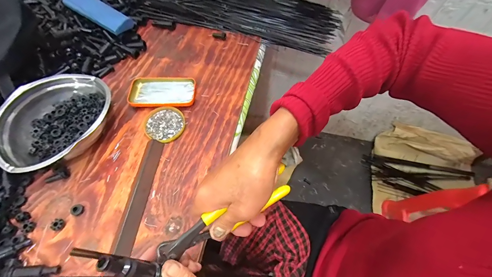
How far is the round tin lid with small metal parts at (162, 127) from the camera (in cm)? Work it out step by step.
Edges: (144, 124), (185, 124)
Actual size: about 8.8 cm
Apparent size = 185 - 144 = 41 px
Focal length: about 240 px
Distance = focal length * actual size / apparent size = 240 * 8.8 / 41 = 51.5 cm
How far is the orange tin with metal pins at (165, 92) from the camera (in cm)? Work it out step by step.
Edges: (129, 92), (195, 91)
Actual size: about 15.0 cm
Apparent size = sqrt((195 - 129)^2 + (92 - 91)^2) = 66 px
Distance = focal length * actual size / apparent size = 240 * 15.0 / 66 = 54.5 cm
